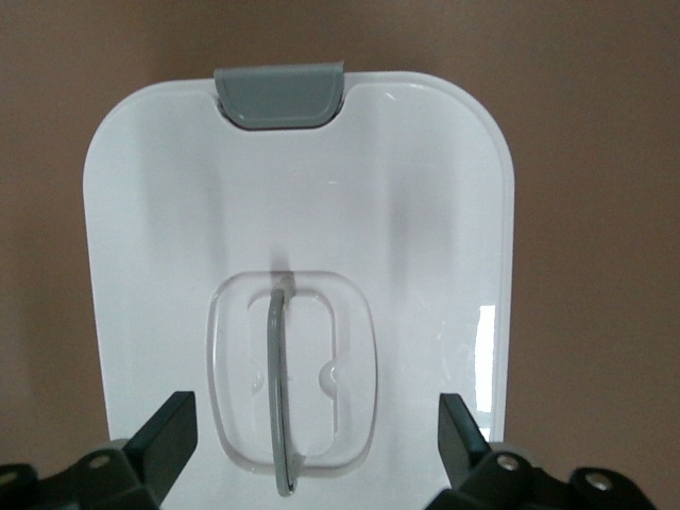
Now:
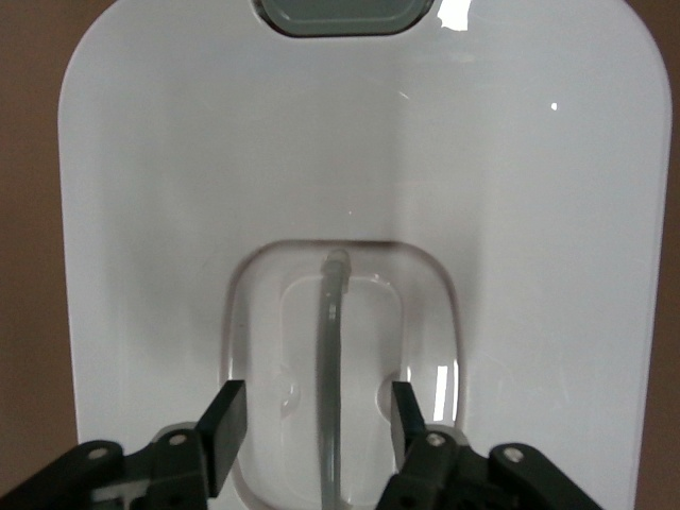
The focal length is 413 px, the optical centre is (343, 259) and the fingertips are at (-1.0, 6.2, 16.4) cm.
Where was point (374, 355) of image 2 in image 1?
[315, 350]
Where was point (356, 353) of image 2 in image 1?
[302, 349]
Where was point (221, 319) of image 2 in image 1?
[206, 328]
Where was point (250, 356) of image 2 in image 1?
[227, 353]
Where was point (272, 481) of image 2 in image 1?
[248, 441]
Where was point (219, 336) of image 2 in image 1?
[204, 340]
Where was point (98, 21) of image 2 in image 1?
[110, 115]
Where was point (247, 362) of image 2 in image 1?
[225, 357]
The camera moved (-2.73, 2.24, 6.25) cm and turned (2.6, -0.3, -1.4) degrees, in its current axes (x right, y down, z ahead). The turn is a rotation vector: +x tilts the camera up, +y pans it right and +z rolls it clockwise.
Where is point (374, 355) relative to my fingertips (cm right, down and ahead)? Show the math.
Same point in image 1: (315, 350)
Lens distortion: small
With the camera's turn undone = (315, 350) rotated by (-2.6, 0.3, 1.4) degrees = (314, 369)
Disparity in x = 314 - 374 = -60 px
Pixels from centre = 314 - 343 = -29 px
Depth = (focal length * move right - pixels from centre * move ahead) / disparity = (413 * (-2.73) - (-29) * 6.25) / (-60) = (-1127.49 - (-181.25)) / (-60) = -946.24 / (-60) = 15.8 cm
Right of the camera = (x - centre x) * depth / focal length = (374 - 343) * 15.8 / 413 = 1.2 cm
Down from the camera = (y - centre y) * depth / focal length = (355 - 259) * 15.8 / 413 = 3.7 cm
From the fingertips = (right, down, depth) - fingertips = (1.2, 3.7, 15.8) - (-1.0, 6.2, 16.4) = (2.2, -2.5, -0.6) cm
Between the fingers? no
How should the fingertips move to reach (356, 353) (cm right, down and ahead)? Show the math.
Same point in image 1: (302, 349)
Lens distortion: small
With the camera's turn undone = (302, 349) rotated by (-2.6, 0.3, 1.4) degrees = (301, 368)
Disparity in x = 301 - 356 = -55 px
Pixels from centre = 301 - 343 = -42 px
Depth = (focal length * move right - pixels from centre * move ahead) / disparity = (413 * (-2.73) - (-42) * 6.25) / (-55) = (-1127.49 - (-262.5)) / (-55) = -864.99 / (-55) = 15.7 cm
Right of the camera = (x - centre x) * depth / focal length = (356 - 343) * 15.7 / 413 = 0.5 cm
Down from the camera = (y - centre y) * depth / focal length = (353 - 259) * 15.7 / 413 = 3.6 cm
From the fingertips = (right, down, depth) - fingertips = (0.5, 3.6, 15.7) - (-1.0, 6.2, 16.4) = (1.5, -2.6, -0.7) cm
Between the fingers? no
